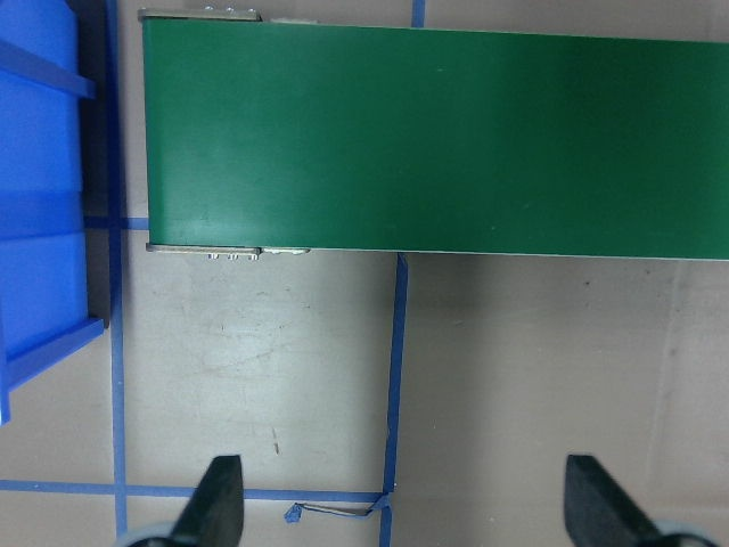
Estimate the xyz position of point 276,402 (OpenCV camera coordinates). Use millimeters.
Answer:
(-80, 112, 465)

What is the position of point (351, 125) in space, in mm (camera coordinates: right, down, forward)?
(-11, -103, 364)

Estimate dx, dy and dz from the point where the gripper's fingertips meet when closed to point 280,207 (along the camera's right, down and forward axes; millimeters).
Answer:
(-73, -105, 210)

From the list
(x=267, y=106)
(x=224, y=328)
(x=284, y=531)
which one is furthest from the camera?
(x=284, y=531)

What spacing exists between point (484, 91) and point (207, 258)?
0.835ft

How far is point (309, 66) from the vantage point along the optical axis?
35.7 centimetres

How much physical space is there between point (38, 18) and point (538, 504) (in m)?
0.553

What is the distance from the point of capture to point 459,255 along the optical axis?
0.449m

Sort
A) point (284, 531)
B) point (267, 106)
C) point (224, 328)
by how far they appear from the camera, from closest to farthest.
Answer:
point (267, 106) < point (224, 328) < point (284, 531)

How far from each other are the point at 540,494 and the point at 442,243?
0.272 m

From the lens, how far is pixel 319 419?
0.469 metres

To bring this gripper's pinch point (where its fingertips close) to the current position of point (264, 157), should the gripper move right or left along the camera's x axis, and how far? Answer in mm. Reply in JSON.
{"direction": "left", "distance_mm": 83}

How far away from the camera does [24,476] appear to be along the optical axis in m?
0.468

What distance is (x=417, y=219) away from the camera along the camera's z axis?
374mm

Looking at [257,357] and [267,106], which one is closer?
[267,106]

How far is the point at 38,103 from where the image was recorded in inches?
14.00

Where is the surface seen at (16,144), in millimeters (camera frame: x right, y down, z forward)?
(-224, -84, 335)

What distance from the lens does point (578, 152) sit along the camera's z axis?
14.64 inches

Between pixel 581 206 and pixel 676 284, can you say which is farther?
pixel 676 284

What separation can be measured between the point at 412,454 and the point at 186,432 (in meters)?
0.203

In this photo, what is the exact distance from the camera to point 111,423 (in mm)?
463

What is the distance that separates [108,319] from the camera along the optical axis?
1.469 ft

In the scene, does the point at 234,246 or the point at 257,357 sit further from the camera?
the point at 257,357

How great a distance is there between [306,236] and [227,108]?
0.101 m

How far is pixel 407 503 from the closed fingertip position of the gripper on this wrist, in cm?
35.8

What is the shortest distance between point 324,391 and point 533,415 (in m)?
0.189

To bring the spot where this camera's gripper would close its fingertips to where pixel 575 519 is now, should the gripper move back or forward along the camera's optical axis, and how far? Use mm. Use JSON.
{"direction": "back", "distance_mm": 23}
